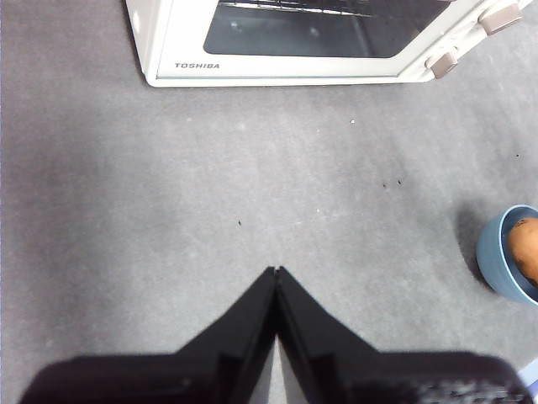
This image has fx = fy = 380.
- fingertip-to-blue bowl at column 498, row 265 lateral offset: Right: 24.6 cm.
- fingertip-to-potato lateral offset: Right: 28.9 cm.
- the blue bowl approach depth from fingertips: 27.0 cm.
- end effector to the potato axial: 30.1 cm.
